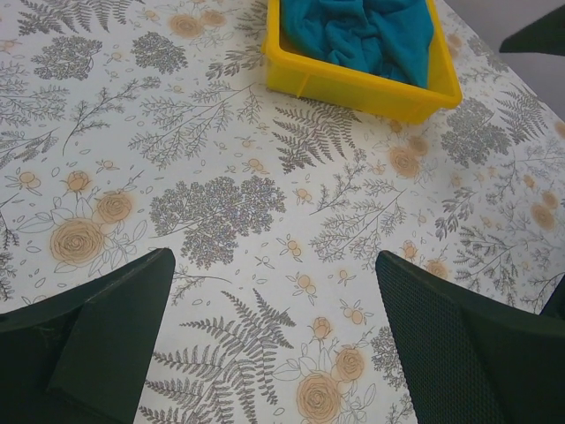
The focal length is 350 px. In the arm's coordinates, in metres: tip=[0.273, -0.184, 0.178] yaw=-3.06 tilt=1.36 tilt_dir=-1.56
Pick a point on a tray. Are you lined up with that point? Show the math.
Tray: at (353, 88)
Where the gripper would land if it went straight down: (213, 321)
Error right in the picture ≈ 0.131 m
Error up in the picture ≈ 0.259 m
Picture right, in the arm's axes = (cos(yaw), sin(yaw)) = (cos(-3.06), sin(-3.06)) = (-0.997, -0.082)
Picture up, in the arm's axes = (-sin(yaw), cos(yaw)) = (0.082, -0.997)
Move = error right · picture right + error up · picture up = 0.131 · (-0.997, -0.082) + 0.259 · (0.082, -0.997) = (-0.109, -0.269) m
Goal = tip + move = (0.273, -0.184) + (-0.109, -0.269) = (0.164, -0.453) m
Length of the move = √((-0.109)² + (-0.269)²) = 0.290 m
Lined up (within 0.02 m)? 0.290 ≥ 0.02, so no
